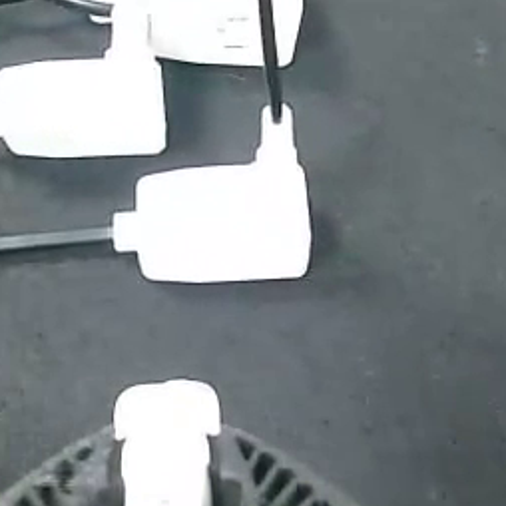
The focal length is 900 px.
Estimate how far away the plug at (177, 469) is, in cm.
12.3
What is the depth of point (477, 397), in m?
0.244
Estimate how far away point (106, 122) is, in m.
0.255
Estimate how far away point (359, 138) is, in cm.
27.3
